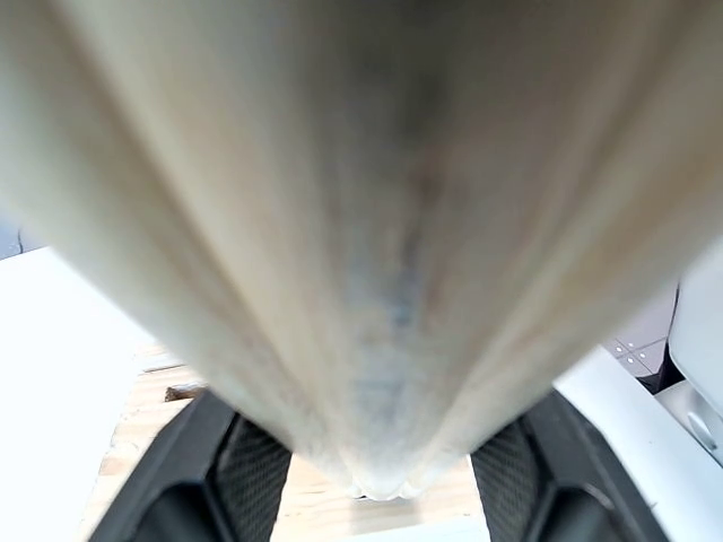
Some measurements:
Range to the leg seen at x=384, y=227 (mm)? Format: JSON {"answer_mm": 45}
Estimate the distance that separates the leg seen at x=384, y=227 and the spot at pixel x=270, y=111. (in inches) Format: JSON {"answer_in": 0.7}
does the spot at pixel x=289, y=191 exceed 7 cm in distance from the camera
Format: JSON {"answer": false}
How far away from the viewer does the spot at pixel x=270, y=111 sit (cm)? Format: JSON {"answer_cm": 3.9}
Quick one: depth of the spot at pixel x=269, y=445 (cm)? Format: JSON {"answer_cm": 6.9}
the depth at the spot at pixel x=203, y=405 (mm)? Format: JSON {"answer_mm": 64}
